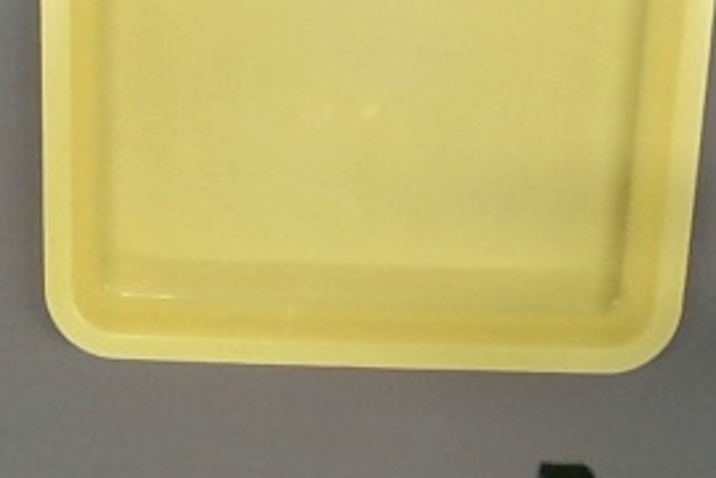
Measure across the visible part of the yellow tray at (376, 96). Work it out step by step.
Physical span ≈ 33.1 cm
Opposite edges: (42, 97), (699, 119)
Span in the image = √((699 - 42)² + (119 - 97)²) = 657 px
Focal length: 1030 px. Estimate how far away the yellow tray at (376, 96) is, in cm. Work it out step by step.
Depth = focal length · physical span / span in the image = 1030 · 33.1 / 657 = 51.9 cm
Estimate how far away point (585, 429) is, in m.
0.576
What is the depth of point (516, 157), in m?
0.547
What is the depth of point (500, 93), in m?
0.541
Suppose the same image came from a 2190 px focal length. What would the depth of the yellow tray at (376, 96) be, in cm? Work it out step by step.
Depth = focal length · physical span / span in the image = 2190 · 33.1 / 657 = 110.3 cm
